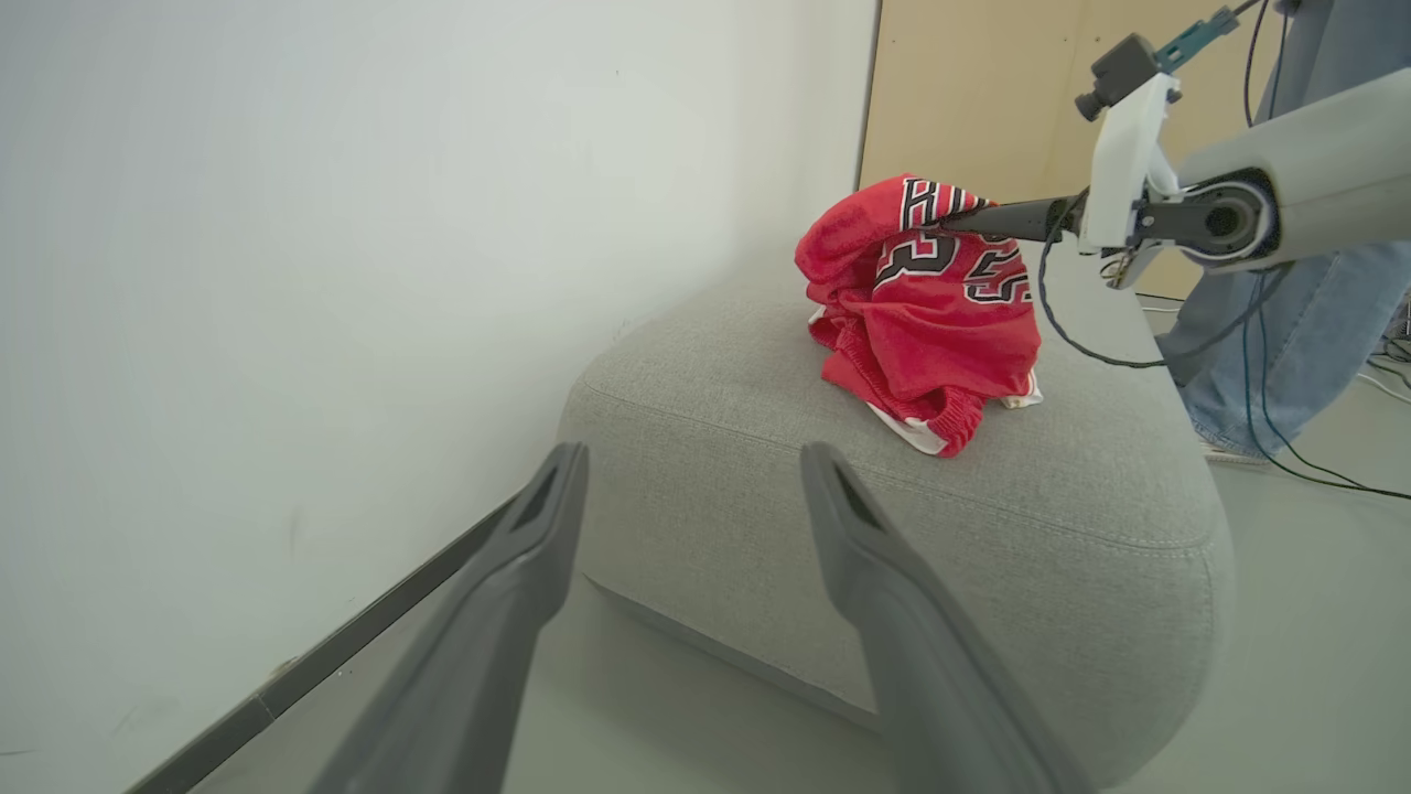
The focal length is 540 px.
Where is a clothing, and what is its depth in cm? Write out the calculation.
Location: (926, 332)
Endpoints: (883, 181), (961, 451)
Span in the image = √((961 − 883)² + (451 − 181)²) = 281 px
True span ≈ 20.4 cm
Depth = focal length × true span ÷ span in the image = 540 × 20.4 ÷ 281 = 39.2 cm
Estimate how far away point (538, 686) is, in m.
0.606
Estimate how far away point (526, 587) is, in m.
0.075
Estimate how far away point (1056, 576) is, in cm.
34.7
